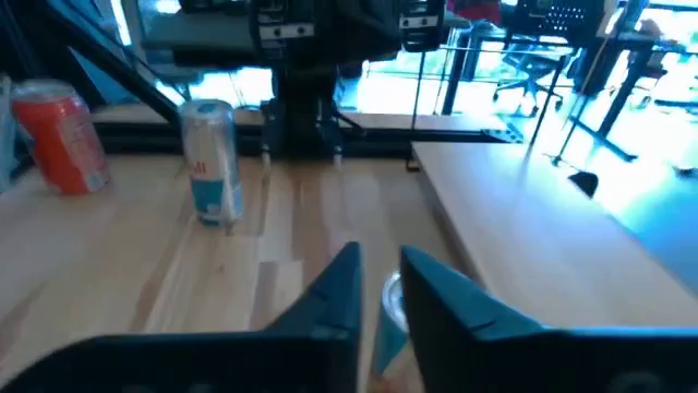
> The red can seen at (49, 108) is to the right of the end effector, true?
No
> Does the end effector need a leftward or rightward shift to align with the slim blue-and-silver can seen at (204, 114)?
Left
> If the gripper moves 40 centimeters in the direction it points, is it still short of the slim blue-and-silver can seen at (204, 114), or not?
No
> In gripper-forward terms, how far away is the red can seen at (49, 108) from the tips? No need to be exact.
Roughly 28 centimeters
